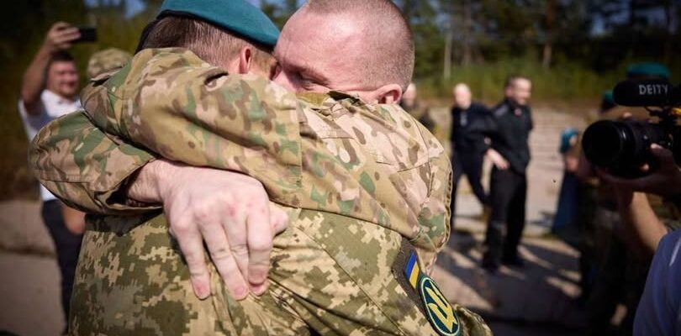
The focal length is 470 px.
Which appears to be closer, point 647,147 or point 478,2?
point 647,147

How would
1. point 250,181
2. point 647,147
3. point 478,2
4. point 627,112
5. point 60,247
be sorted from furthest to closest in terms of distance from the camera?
point 478,2
point 60,247
point 627,112
point 647,147
point 250,181

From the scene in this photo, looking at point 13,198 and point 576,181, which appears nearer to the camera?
point 576,181

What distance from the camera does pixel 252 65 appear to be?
122 centimetres

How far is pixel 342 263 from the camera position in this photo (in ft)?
2.72

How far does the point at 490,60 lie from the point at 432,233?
1258 inches

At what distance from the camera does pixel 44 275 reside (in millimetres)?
4492

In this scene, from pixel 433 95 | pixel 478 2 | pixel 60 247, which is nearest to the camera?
pixel 60 247

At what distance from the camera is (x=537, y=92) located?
2220cm

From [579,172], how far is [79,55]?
8.52 m

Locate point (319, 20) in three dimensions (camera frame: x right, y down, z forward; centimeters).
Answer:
(-5, -34, 108)

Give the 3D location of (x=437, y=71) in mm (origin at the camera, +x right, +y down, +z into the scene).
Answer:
(6636, -6578, 31906)

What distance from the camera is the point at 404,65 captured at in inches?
46.7

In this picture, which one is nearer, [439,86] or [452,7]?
[439,86]

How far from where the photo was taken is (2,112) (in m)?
8.37

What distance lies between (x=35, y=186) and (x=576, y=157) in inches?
309

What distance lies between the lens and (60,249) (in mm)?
3047

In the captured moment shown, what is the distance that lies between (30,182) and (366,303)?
27.7ft

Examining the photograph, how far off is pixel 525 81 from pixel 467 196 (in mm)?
3369

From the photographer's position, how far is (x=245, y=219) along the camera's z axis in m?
0.75

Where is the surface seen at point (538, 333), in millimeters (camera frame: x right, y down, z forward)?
(1468, 1225, 3463)

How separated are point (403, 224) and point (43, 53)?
293 cm

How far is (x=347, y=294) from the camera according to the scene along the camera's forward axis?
833 mm
